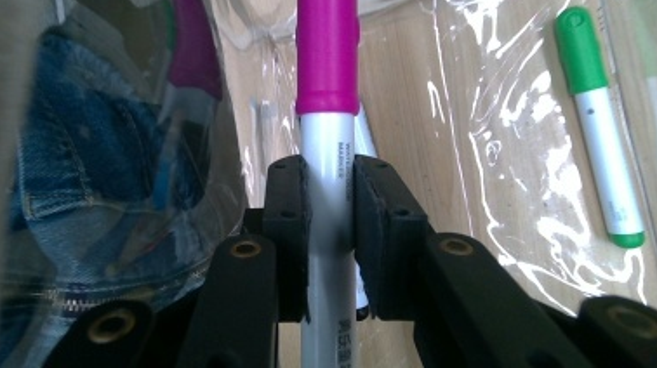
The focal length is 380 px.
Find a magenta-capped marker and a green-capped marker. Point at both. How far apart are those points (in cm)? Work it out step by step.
Magenta-capped marker: at (327, 63), depth ≈ 10.1 cm
Green-capped marker: at (602, 125), depth ≈ 20.2 cm
Difference across the image ≈ 15.7 cm
Depth difference = 20.2 - 10.1 = 10.1 cm
Straight-line distance = √(difference across the image² + depth difference²) = √(15.7² + 10.1²) = 18.7 cm
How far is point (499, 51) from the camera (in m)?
0.222
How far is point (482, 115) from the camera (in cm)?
22.4
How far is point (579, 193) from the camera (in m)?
0.217
